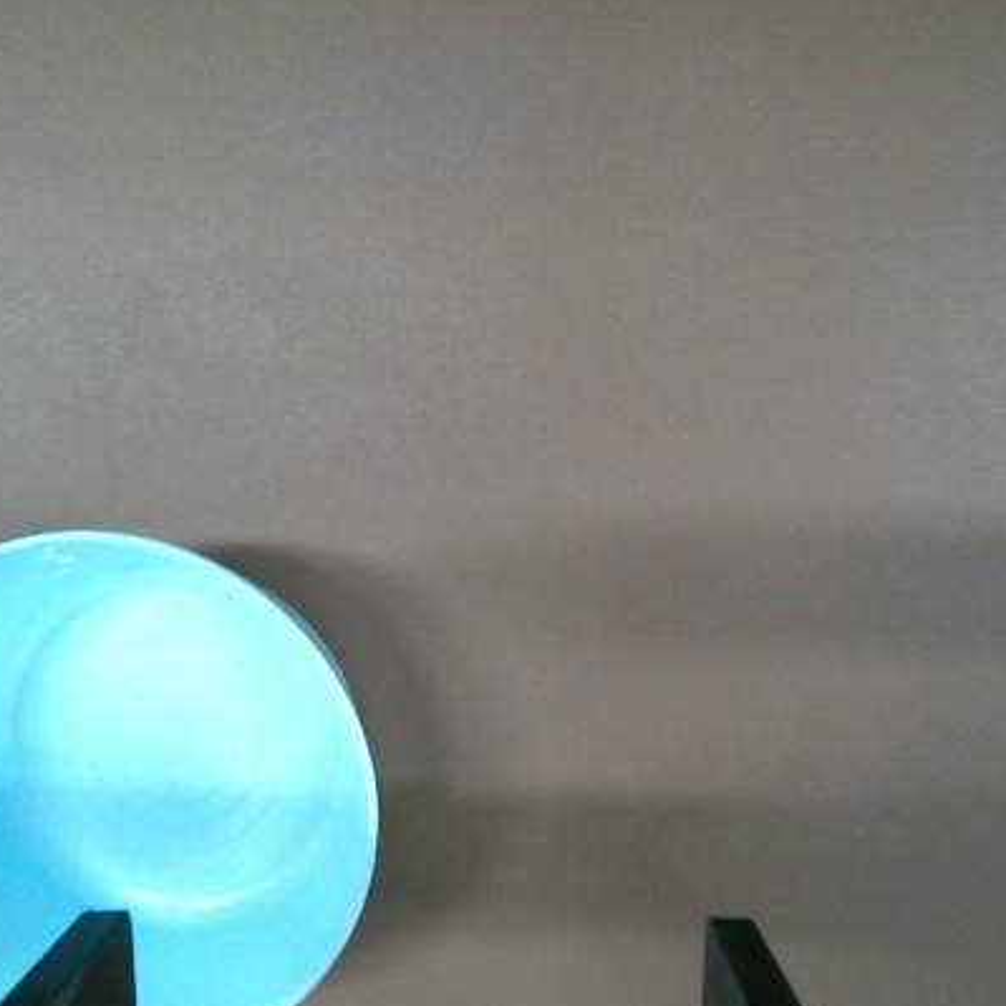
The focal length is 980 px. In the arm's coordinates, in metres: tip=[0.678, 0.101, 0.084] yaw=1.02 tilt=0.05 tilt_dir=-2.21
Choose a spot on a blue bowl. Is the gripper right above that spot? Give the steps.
Blue bowl: pixel (86, 719)
Where the gripper would land: (464, 776)
Gap right in the image ≈ -0.096 m
Gap up in the image ≈ 0.016 m
Image right, in the arm's axes = (cos(yaw), sin(yaw)) = (cos(1.02), sin(1.02)) = (0.523, 0.852)
Image up, in the arm's axes = (-sin(yaw), cos(yaw)) = (-0.852, 0.523)
Move = gap right · image right + gap up · image up = -0.096 · (0.523, 0.852) + 0.016 · (-0.852, 0.523) = (-0.064, -0.073) m
Goal = tip + move = (0.678, 0.101) + (-0.064, -0.073) = (0.614, 0.028) m
Distance to move = √((-0.064)² + (-0.073)²) = 0.097 m
Lined up (within 0.02 m)? 0.097 ≥ 0.02, so no
